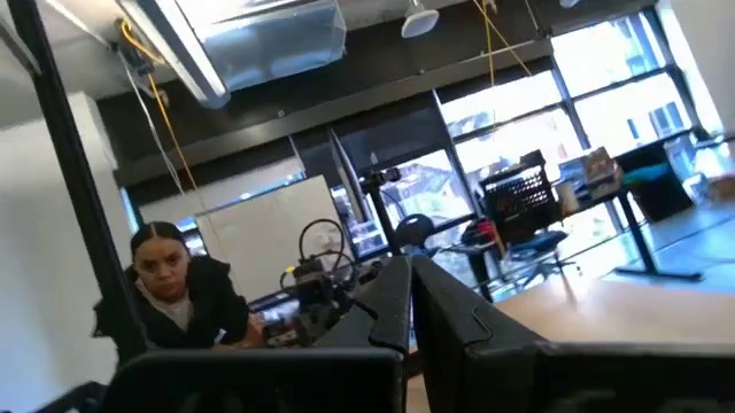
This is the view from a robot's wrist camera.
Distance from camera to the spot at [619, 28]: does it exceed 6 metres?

No.

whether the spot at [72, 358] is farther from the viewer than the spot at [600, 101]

No.

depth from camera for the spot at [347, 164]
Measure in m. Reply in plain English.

The distance from the camera to the spot at [347, 164] comes out to 3.48 metres.

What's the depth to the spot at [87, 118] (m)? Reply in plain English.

From the lens, the spot at [87, 118] is about 2.95 metres away.

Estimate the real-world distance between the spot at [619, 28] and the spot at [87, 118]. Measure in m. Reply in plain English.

The estimated distance from the spot at [87, 118] to the spot at [619, 28] is 5.32 metres.

